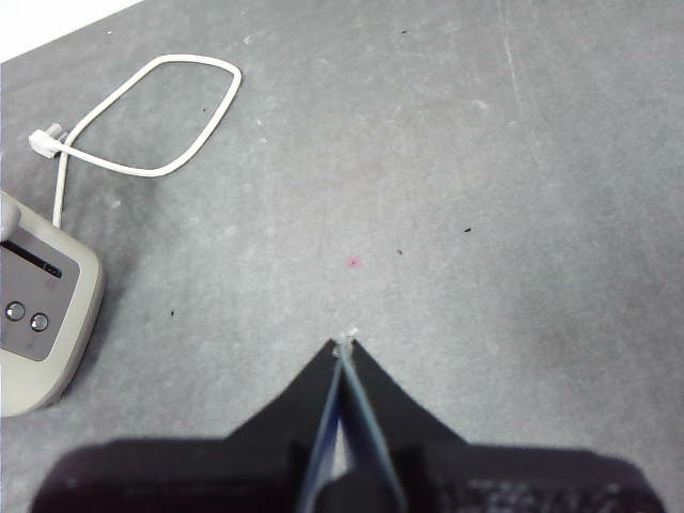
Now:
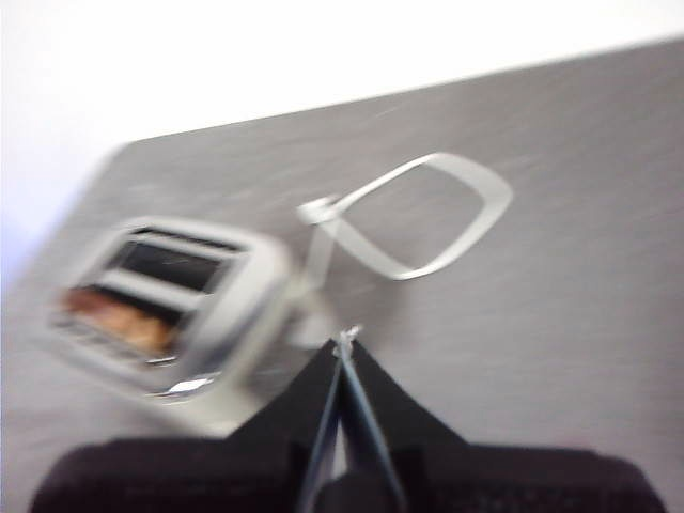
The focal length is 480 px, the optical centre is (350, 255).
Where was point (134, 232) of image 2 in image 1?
out of view
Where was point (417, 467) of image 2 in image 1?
on the gripper
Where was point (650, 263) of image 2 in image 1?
[386, 86]
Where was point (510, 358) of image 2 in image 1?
[274, 216]
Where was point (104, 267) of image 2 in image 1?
out of view
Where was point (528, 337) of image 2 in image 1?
[288, 190]
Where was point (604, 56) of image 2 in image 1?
out of view
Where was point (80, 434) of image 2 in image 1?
out of view
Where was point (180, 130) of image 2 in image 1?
out of view
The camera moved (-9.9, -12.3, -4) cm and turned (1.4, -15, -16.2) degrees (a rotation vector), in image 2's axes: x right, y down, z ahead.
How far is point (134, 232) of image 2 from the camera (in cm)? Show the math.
Match in image 1: out of view, so can't triangulate
Depth by eye ~ 49.0 cm
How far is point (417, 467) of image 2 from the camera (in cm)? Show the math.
Match in image 1: it moves with the camera, so can't triangulate
Depth by eye ~ 6.0 cm
